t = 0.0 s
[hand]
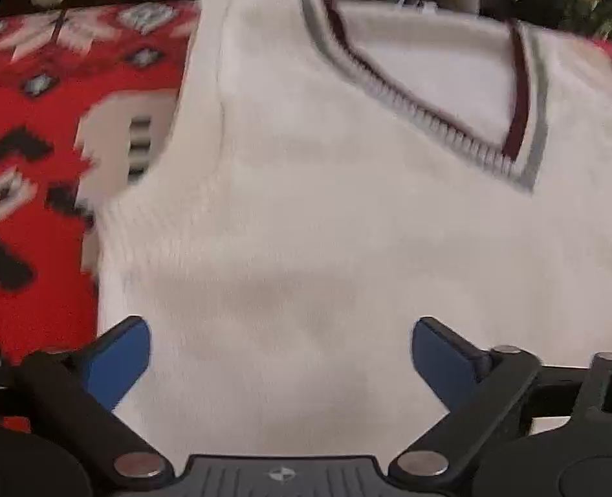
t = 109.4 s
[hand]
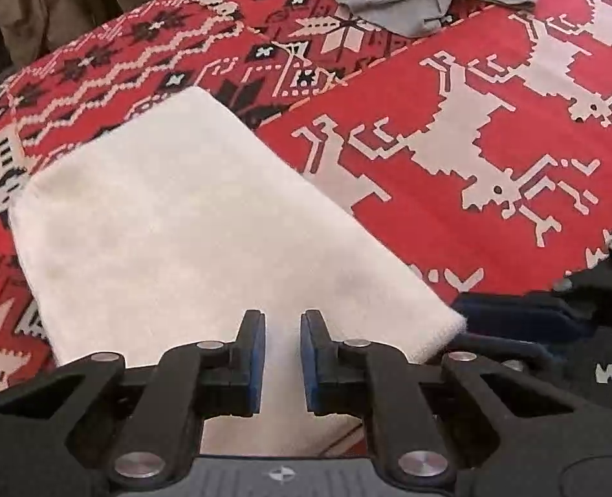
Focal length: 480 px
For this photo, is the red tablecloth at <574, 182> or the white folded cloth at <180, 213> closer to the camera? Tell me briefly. The white folded cloth is closest.
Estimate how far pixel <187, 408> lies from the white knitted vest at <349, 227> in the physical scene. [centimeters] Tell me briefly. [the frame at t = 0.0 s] Around 10.6 cm.
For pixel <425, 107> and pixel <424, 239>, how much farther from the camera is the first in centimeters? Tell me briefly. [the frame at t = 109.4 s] Depth difference is 5.9 cm.
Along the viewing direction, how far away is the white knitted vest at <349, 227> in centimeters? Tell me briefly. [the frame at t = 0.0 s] It's roughly 21.5 cm from the lens.
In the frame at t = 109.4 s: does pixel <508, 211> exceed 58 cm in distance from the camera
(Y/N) N
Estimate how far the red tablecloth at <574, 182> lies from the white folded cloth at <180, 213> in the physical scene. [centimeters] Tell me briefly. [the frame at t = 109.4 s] Best guess: 21.4 cm.
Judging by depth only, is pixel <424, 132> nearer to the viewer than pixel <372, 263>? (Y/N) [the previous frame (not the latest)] N
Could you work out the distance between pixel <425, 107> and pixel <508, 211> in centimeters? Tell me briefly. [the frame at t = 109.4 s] That's roughly 9.7 cm.
